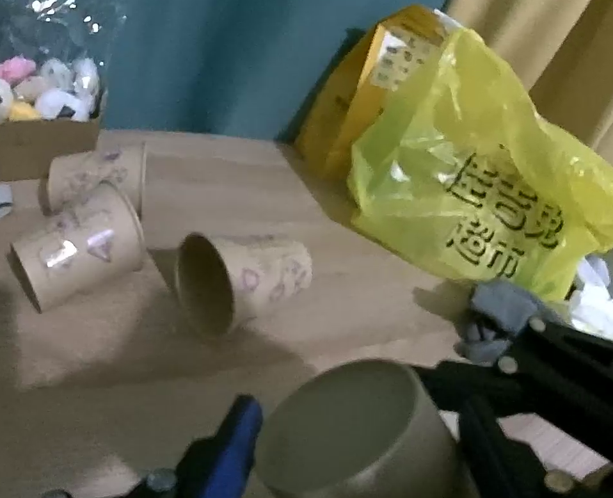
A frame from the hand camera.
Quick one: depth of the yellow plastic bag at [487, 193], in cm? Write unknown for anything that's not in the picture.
41.9
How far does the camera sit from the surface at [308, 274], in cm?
30.0
